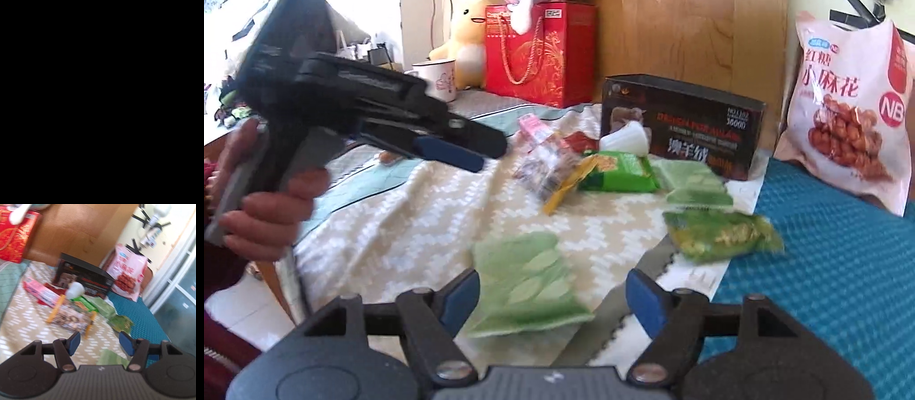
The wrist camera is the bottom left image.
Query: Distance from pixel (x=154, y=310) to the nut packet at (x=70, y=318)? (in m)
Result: 0.633 meters
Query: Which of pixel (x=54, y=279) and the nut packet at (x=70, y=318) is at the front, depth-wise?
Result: the nut packet at (x=70, y=318)
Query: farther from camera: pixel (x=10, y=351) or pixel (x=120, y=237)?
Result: pixel (x=120, y=237)
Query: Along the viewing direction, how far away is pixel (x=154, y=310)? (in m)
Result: 0.678 meters
